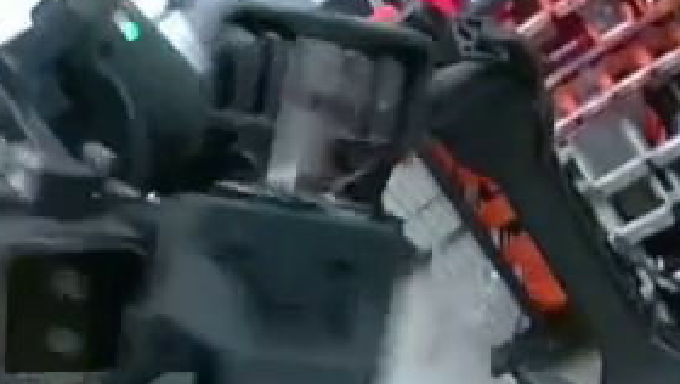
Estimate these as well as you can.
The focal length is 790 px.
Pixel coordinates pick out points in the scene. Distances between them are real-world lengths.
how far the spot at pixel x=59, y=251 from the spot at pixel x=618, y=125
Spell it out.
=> Eighty-three inches
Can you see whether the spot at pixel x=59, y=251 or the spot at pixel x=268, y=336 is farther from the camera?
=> The spot at pixel x=59, y=251
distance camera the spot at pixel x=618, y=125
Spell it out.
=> Eighty-four inches
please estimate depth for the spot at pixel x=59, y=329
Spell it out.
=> Eight inches
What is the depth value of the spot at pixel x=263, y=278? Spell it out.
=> Seven inches
